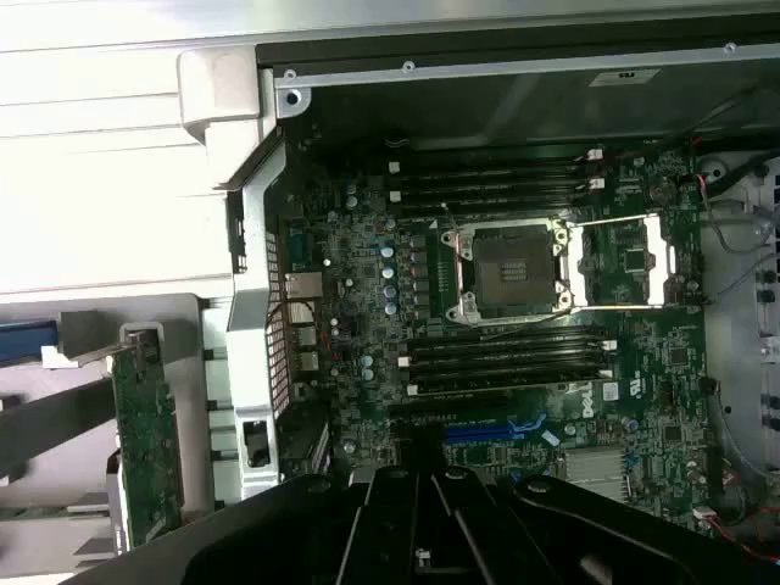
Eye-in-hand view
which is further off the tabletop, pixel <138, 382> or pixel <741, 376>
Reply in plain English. Of pixel <138, 382> and pixel <741, 376>, pixel <138, 382> is higher.
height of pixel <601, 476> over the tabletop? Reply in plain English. Relative to the tabletop, the height of pixel <601, 476> is 0.020 m.
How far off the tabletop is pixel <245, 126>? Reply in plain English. Measured up from the tabletop, pixel <245, 126> is at 0.165 m.
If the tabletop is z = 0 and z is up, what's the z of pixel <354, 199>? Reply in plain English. Measured up from the tabletop, pixel <354, 199> is at 0.024 m.
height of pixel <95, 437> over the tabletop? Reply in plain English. Pixel <95, 437> is 0.000 m above the tabletop.
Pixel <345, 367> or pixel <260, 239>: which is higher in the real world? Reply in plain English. Of pixel <345, 367> and pixel <260, 239>, pixel <260, 239> is higher.
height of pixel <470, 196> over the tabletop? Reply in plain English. Pixel <470, 196> is 0.019 m above the tabletop.
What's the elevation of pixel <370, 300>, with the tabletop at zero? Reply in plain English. Relative to the tabletop, the height of pixel <370, 300> is 0.017 m.
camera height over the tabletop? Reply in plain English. The lens's height over the tabletop is 0.368 m.
